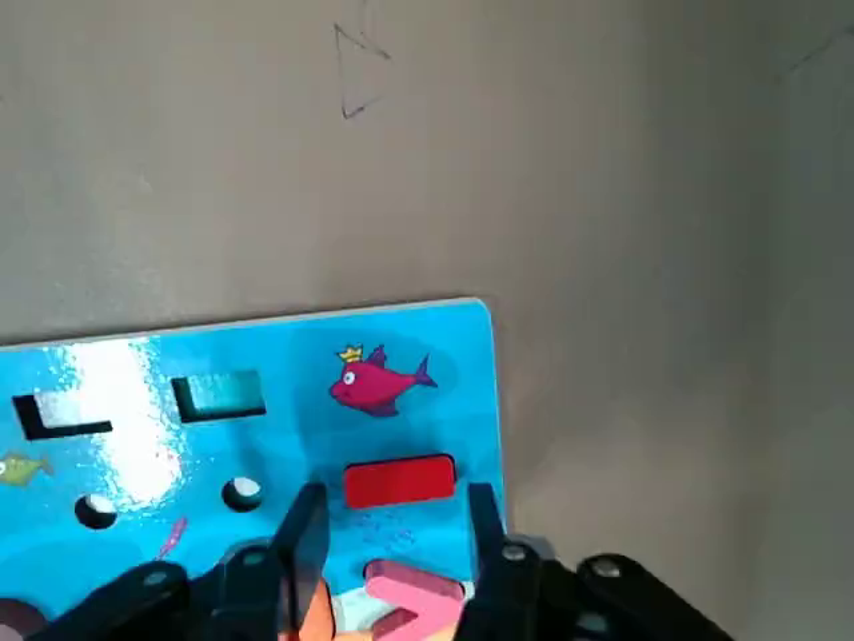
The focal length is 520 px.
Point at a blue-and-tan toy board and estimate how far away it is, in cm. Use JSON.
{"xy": [182, 413], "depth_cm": 15.3}
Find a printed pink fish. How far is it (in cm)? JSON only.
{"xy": [368, 387], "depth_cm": 15.4}
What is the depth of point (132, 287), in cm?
14.5
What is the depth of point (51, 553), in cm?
16.2
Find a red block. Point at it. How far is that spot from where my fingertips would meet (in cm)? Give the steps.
Where the fingertips would meet: pixel (400, 504), depth ≈ 15.6 cm
Red block: pixel (429, 477), depth ≈ 15.7 cm
Forward = object depth - fingertip depth = 15.7 - 15.6 = 0.1 cm
Right of the fingertips ≈ 0.9 cm
Down from the fingertips ≈ -0.8 cm
Straight-line distance = √(forward² + right² + down²) = √(0.1² + 0.9² + (-0.8)²) = 1.2 cm
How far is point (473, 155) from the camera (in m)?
0.141
